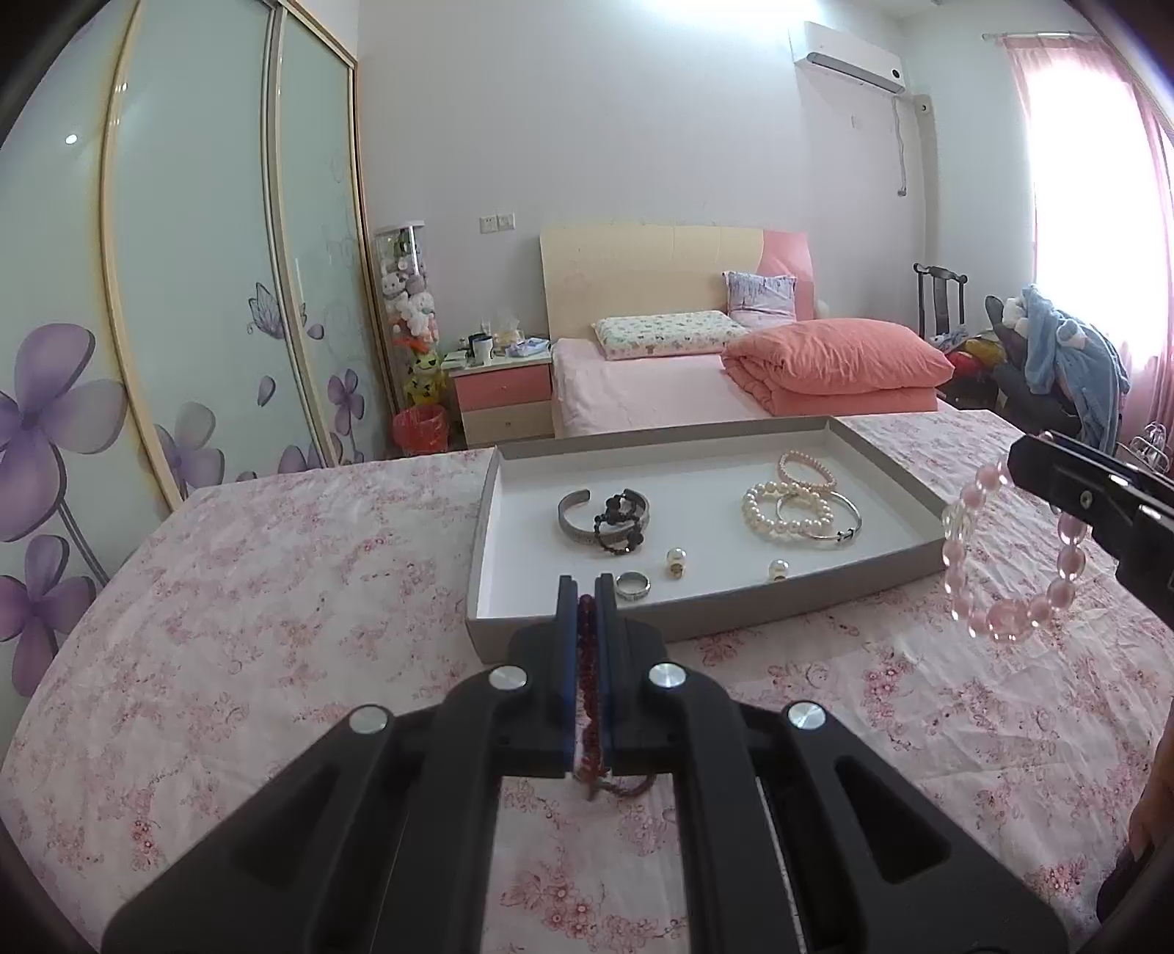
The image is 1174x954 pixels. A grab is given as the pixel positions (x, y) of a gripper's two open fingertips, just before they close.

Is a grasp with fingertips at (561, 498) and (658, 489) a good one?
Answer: No

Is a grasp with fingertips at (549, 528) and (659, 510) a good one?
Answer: Yes

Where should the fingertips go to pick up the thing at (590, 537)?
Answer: [[545, 525], [664, 517]]

